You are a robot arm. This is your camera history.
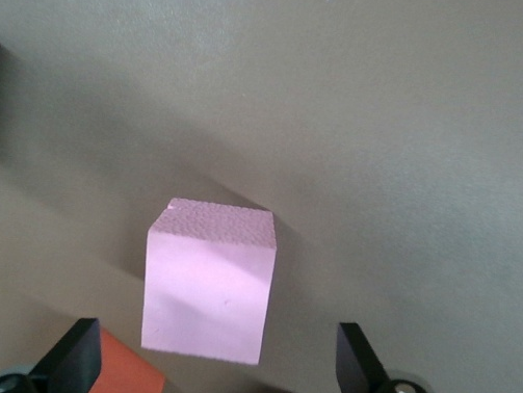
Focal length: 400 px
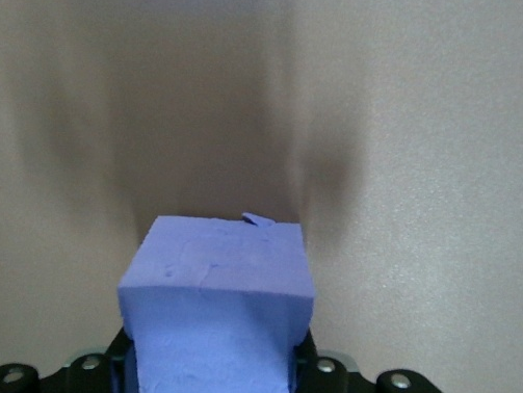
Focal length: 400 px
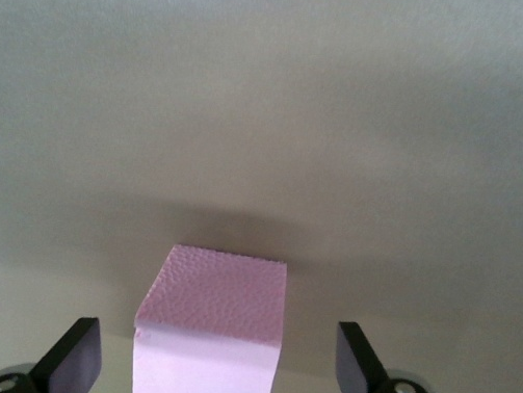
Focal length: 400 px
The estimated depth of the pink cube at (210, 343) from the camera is 157 millimeters.
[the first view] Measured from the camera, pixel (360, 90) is 224 millimeters away.
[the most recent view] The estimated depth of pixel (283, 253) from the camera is 208 millimeters.
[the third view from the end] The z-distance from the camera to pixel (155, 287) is 184 millimeters.
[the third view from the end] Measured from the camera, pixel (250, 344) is 192 millimeters away.
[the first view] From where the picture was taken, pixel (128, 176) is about 234 millimeters away.
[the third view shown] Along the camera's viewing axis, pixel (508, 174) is 181 millimeters out.
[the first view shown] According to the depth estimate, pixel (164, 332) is 190 millimeters from the camera.
